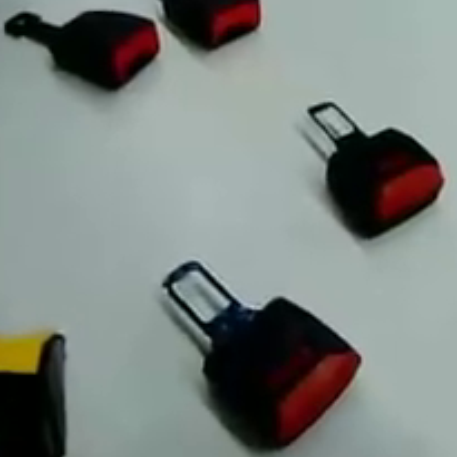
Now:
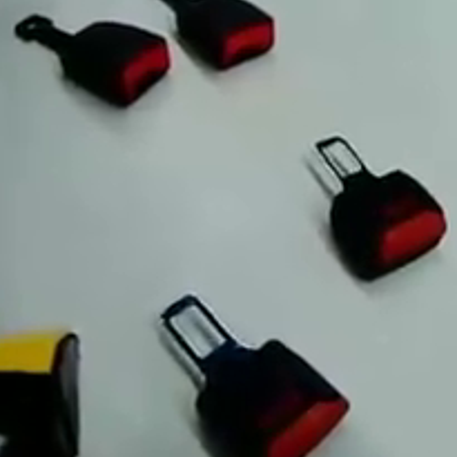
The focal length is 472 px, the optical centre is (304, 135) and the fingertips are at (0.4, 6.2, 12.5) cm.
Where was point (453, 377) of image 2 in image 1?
out of view
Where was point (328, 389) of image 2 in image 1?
[339, 342]
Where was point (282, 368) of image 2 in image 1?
[289, 326]
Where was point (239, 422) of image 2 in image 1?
[248, 385]
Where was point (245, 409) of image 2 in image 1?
[253, 371]
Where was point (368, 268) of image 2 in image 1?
[368, 225]
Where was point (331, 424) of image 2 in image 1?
[344, 380]
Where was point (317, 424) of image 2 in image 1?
[330, 381]
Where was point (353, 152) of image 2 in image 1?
[345, 115]
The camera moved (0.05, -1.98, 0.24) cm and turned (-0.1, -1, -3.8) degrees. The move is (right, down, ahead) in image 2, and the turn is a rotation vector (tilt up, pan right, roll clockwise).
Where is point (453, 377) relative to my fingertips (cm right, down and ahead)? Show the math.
In image 1: out of view, so can't triangulate
Depth ≈ 19.9 cm
Right of the camera ≈ 7.2 cm
Down from the camera ≈ 11.8 cm
From the fingertips = (right, down, depth) − fingertips = (7.2, 11.8, 19.9) − (0.4, 6.2, 12.5) = (6.8, 5.6, 7.4) cm
Between the fingers? no
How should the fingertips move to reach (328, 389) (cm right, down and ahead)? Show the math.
In image 1: (339, 342)
Lens distortion: too large to triangulate
Depth ≈ 16.8 cm
Right of the camera ≈ 1.0 cm
Down from the camera ≈ 10.1 cm
From the fingertips = (right, down, depth) − fingertips = (1.0, 10.1, 16.8) − (0.4, 6.2, 12.5) = (0.6, 3.9, 4.3) cm
Between the fingers? no
